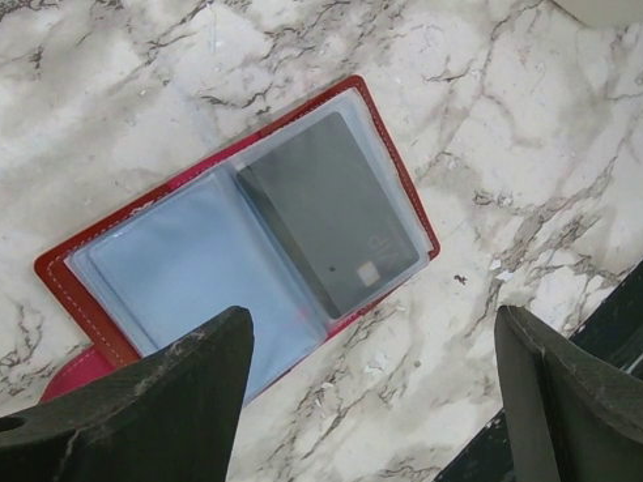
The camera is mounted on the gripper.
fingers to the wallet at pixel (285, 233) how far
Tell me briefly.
roughly 115 millimeters
